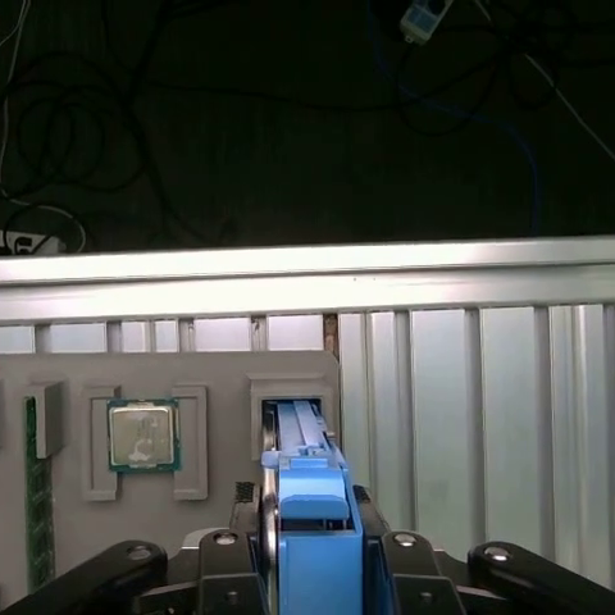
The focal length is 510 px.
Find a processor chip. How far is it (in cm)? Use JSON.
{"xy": [144, 437], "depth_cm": 26.1}
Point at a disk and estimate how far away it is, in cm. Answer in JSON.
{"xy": [299, 434], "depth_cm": 18.4}
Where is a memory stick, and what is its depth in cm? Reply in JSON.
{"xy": [37, 492], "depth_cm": 25.5}
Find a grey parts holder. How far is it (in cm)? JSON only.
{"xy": [208, 372], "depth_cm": 27.4}
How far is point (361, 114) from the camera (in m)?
1.118
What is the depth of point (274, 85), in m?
1.108
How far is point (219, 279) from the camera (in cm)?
28.2
